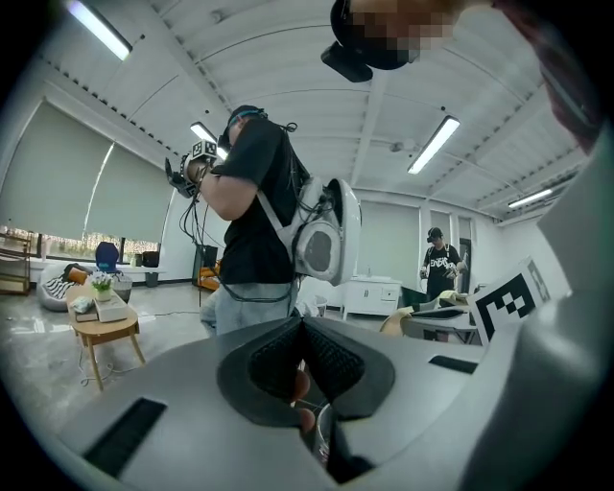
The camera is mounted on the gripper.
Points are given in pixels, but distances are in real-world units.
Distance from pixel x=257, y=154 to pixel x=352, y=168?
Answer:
9.3 feet
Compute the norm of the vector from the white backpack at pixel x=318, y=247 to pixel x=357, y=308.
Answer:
8.0 feet
